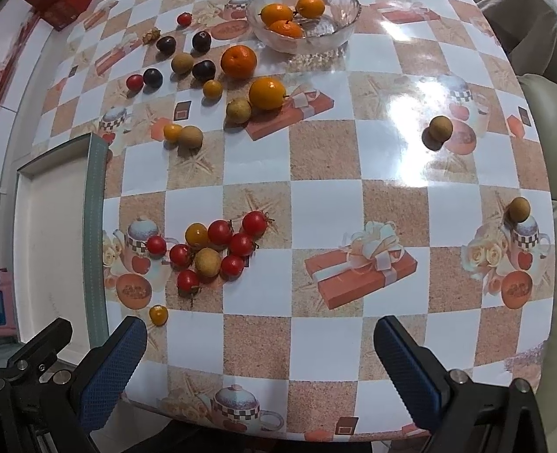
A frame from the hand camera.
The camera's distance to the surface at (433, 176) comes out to 9.2 in.
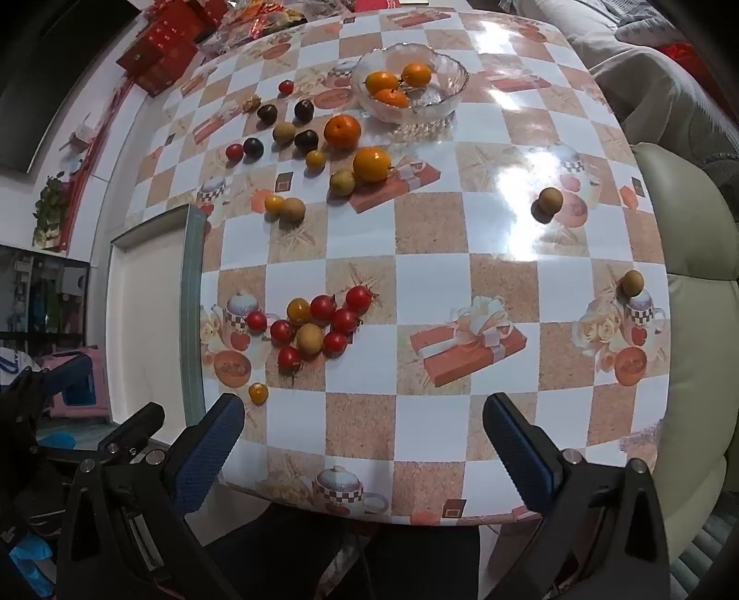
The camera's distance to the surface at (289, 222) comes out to 11.1 in.
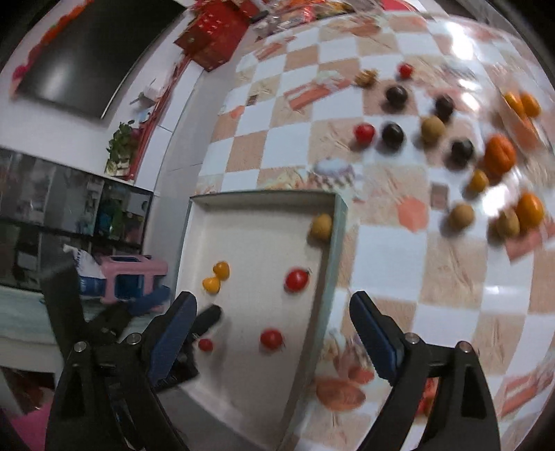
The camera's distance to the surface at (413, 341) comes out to 2.5 in.
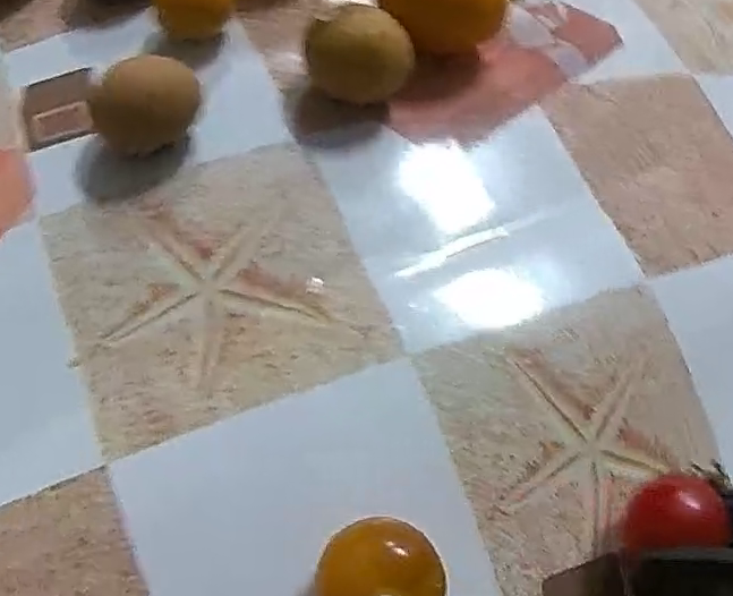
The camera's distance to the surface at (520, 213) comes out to 6.7 in.
